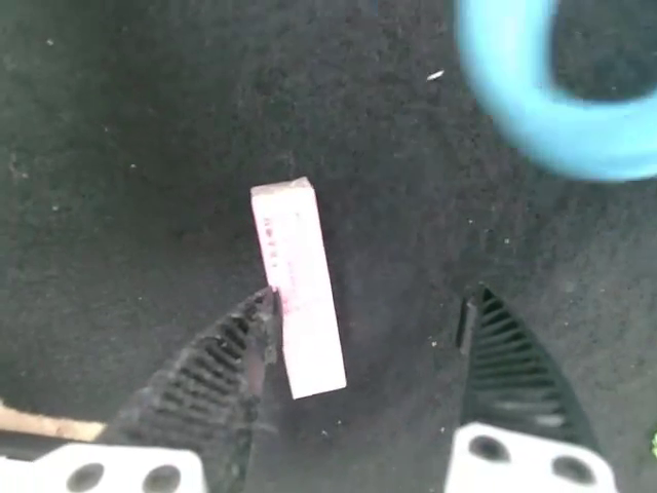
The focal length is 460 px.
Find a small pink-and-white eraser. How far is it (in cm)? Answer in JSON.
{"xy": [285, 215], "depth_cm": 12.6}
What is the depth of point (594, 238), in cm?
15.1
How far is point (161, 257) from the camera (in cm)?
13.5
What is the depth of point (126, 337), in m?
0.14
